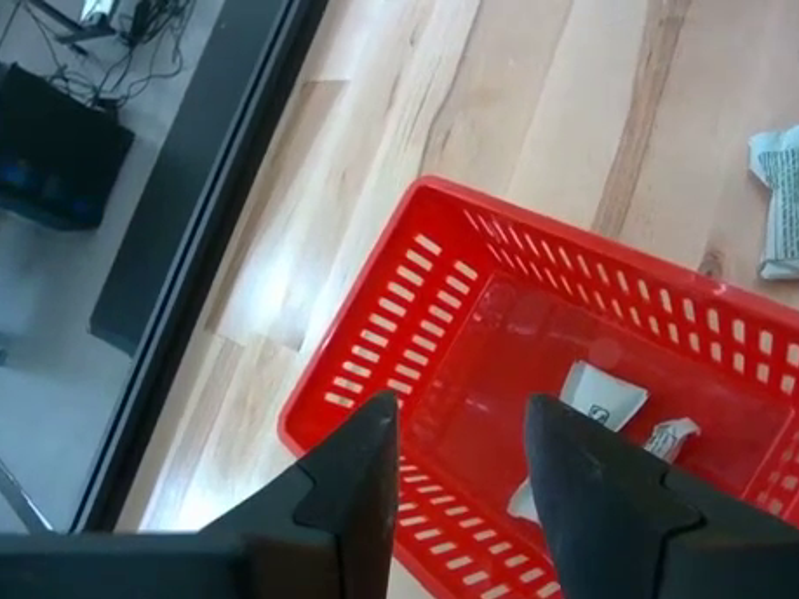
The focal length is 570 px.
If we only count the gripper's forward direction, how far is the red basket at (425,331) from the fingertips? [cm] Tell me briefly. Approximately 12.2 centimeters.
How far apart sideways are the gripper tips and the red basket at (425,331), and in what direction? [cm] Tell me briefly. 0.5 centimeters left, more or less.
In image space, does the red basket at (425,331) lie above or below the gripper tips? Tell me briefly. In the picture, the red basket at (425,331) is above the gripper tips.
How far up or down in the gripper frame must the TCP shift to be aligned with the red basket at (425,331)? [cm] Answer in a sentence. The gripper should go 3.0 centimeters down.
